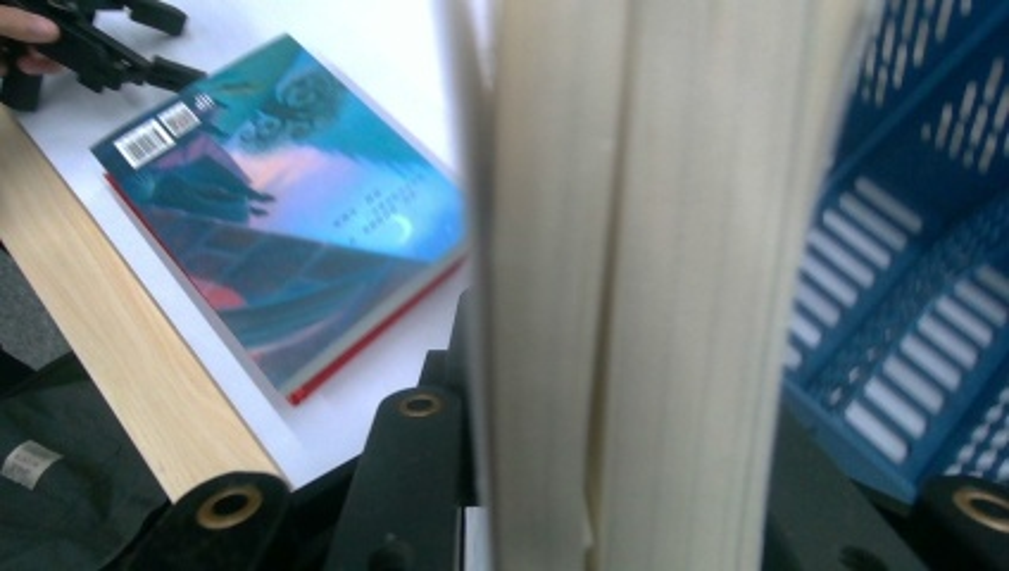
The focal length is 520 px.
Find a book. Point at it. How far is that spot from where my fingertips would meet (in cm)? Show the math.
Where the fingertips would meet: at (544, 325), depth ≈ 11.2 cm
Book: at (298, 208), depth ≈ 34.6 cm
Ahead = object depth - fingertip depth = 34.6 - 11.2 = 23.4 cm
Right of the fingertips ≈ -14.6 cm
Down from the fingertips ≈ -6.2 cm
Total distance = √(ahead² + right² + down²) = √(23.4² + (-14.6)² + (-6.2)²) = 28.3 cm
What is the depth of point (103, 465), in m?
0.411
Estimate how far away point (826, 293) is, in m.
0.375
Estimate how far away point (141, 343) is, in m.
0.370
